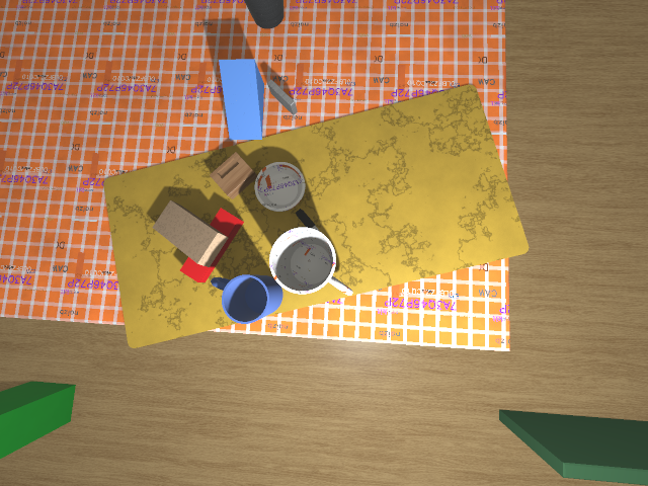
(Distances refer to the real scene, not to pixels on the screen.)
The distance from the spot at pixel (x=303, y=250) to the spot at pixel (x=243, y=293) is 12 centimeters.
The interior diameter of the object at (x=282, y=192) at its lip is 8 centimeters.
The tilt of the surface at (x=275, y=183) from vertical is 90°.
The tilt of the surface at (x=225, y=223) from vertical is 90°.
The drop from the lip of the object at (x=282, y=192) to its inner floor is 2 centimeters.
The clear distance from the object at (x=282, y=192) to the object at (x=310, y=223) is 1 centimeter.
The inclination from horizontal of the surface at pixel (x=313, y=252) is 0°.
